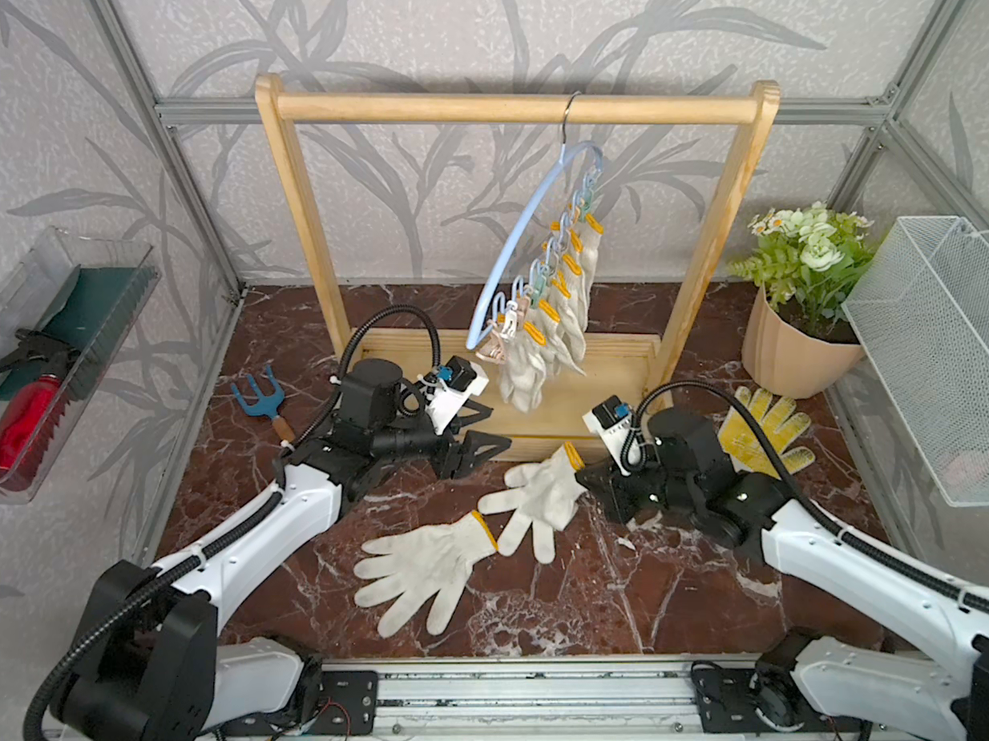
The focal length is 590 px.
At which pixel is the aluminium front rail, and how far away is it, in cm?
(511, 704), 76.4 cm
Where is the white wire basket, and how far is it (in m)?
(988, 390), 0.648 m
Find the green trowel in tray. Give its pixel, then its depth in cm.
(92, 307), 77.1 cm
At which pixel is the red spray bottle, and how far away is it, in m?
(18, 437), 0.601 m
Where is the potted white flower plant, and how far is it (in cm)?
(798, 340), 91.0 cm
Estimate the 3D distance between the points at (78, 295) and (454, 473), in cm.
53.6
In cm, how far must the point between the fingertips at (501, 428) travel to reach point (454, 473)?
9.4
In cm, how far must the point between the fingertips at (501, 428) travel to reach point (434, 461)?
10.4
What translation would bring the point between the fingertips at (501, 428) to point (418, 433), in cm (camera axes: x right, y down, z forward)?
-10.0, -0.6, -7.8
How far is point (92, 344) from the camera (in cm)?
65.8
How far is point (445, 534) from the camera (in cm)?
88.6
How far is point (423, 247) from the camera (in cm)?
121.1
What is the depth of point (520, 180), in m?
1.098
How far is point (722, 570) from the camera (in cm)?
86.3
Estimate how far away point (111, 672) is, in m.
0.432
